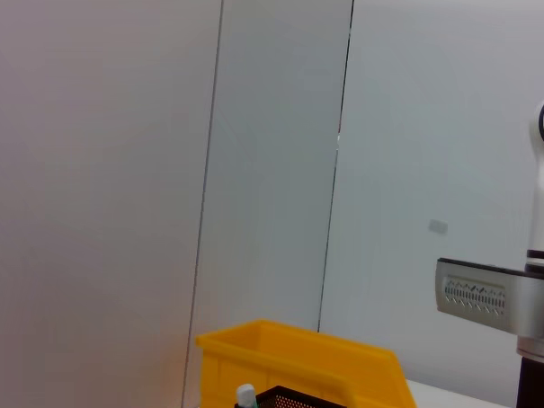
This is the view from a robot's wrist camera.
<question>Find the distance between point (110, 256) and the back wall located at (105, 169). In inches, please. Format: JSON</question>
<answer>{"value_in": 3.6}</answer>
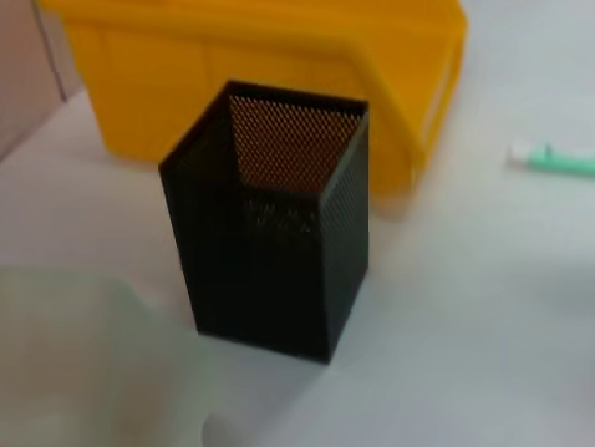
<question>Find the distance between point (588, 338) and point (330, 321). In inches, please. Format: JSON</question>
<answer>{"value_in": 5.1}</answer>
